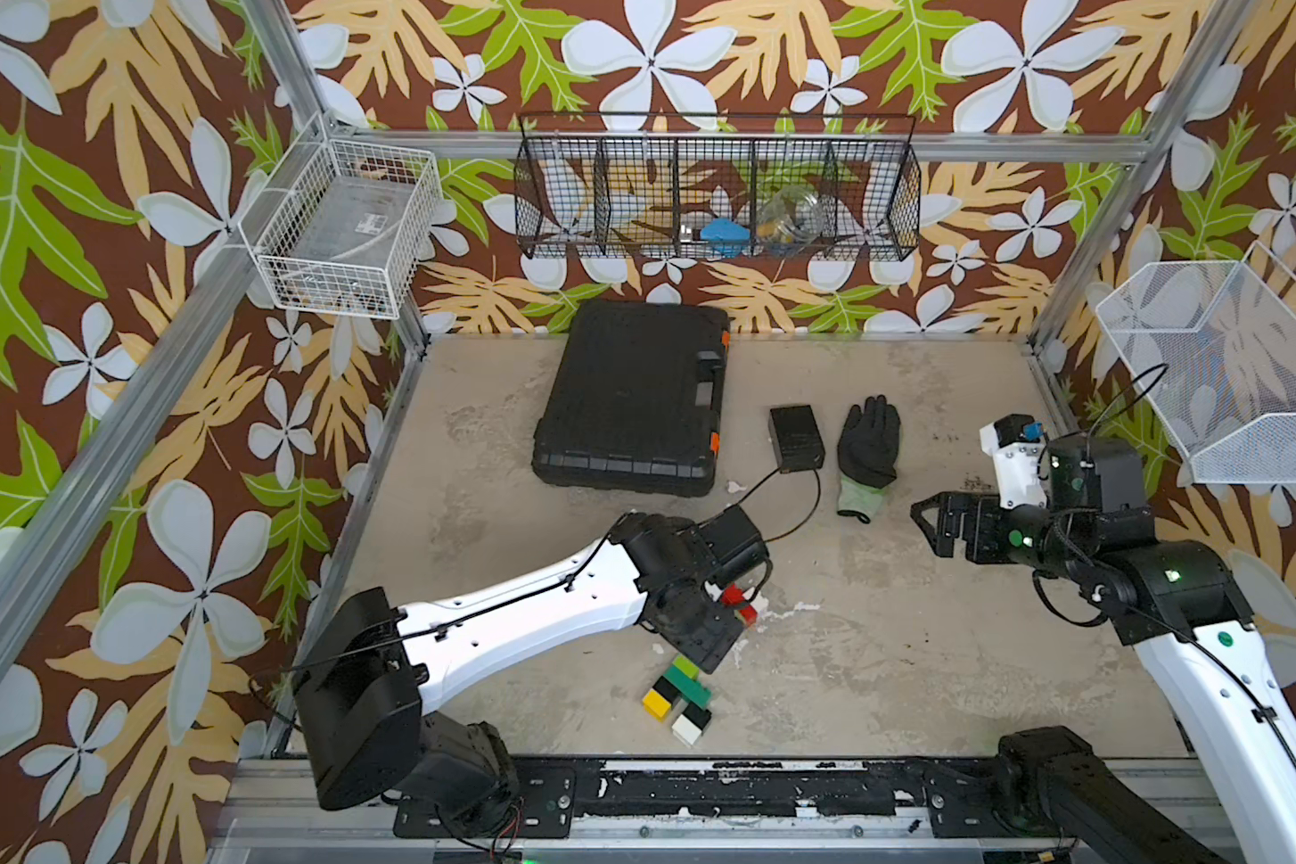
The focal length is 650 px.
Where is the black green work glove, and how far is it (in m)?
(868, 447), 1.059 m
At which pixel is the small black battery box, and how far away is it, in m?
(799, 448), 1.013 m
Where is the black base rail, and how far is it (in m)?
(461, 799), 0.616 m
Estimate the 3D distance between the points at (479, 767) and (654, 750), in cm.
25.5
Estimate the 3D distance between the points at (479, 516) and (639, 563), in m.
0.538
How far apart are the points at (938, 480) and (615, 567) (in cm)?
67.1
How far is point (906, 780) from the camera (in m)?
0.770
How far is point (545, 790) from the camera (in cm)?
75.9
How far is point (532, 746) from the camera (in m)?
0.799
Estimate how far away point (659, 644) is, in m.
0.871
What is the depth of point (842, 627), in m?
0.889
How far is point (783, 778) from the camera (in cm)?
78.0
